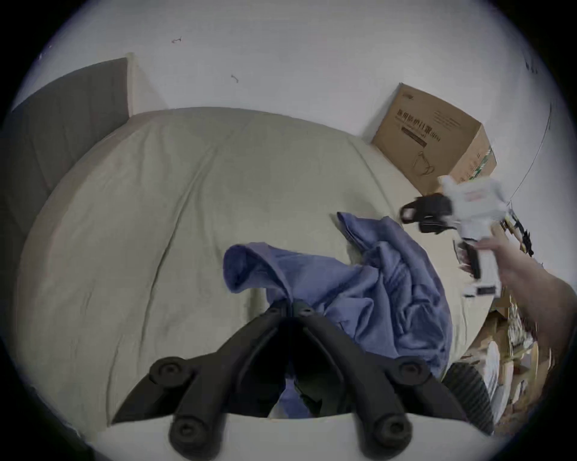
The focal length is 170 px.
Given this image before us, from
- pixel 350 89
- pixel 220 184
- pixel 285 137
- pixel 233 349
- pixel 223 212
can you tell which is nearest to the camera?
pixel 233 349

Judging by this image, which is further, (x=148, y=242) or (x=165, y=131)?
(x=165, y=131)

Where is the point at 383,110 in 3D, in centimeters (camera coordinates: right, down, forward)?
(61.3, -78.2, 80.9)

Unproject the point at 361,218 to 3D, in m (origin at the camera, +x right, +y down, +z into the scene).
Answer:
(0.150, -0.027, 0.331)

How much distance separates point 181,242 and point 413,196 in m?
0.790

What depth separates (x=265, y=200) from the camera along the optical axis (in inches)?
12.29

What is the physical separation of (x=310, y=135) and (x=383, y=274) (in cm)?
62.8

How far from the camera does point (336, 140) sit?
703mm

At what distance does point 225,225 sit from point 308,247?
136mm

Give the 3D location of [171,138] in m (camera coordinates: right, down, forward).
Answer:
(-0.354, -0.282, 0.389)

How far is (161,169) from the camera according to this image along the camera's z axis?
0.296m

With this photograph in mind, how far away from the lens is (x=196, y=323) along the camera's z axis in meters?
0.161

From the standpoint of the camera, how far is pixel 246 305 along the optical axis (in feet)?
0.630

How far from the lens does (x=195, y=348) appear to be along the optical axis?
0.143 meters

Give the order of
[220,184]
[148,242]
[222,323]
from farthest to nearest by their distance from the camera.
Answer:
[220,184] > [148,242] > [222,323]

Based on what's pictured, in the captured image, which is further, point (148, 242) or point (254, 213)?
point (254, 213)

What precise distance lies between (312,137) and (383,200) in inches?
15.54

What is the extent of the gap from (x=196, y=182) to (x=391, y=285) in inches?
15.36

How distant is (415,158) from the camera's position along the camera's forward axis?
0.684 metres

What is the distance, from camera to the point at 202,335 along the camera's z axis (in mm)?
155

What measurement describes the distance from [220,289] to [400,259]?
27.8 cm

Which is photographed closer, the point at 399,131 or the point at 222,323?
the point at 222,323

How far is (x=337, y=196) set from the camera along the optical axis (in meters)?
0.388
